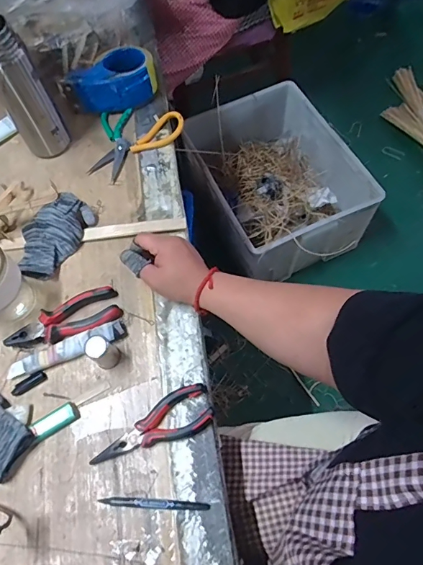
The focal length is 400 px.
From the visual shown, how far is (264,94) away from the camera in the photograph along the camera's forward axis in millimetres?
1202

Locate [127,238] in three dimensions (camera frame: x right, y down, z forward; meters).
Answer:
(-0.127, -0.066, 0.614)

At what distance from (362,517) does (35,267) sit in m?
0.518

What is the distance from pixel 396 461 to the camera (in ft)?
0.866

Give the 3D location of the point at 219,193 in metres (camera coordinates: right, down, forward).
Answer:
(0.023, -0.246, 1.117)

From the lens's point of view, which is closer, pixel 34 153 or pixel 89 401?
pixel 89 401

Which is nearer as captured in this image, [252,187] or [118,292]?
[118,292]

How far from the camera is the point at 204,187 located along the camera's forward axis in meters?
1.200

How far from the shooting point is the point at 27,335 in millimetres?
553

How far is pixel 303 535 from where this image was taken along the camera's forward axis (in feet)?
0.999

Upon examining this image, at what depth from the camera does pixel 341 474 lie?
0.307 m

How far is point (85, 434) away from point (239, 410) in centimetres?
66.1

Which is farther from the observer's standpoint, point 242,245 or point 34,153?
point 242,245

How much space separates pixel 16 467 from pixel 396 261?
4.138 ft

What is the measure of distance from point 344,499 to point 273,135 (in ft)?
3.992

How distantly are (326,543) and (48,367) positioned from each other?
1.301 feet

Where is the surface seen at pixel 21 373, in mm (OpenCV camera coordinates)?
(-254, 121, 538)

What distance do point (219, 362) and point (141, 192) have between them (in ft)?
2.118

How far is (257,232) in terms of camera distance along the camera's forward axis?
3.556 feet

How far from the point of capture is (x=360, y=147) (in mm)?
1427

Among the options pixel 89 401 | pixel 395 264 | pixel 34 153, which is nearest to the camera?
pixel 89 401

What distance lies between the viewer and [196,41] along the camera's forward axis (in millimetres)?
1049

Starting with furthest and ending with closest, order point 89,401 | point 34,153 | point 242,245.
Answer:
point 242,245, point 34,153, point 89,401
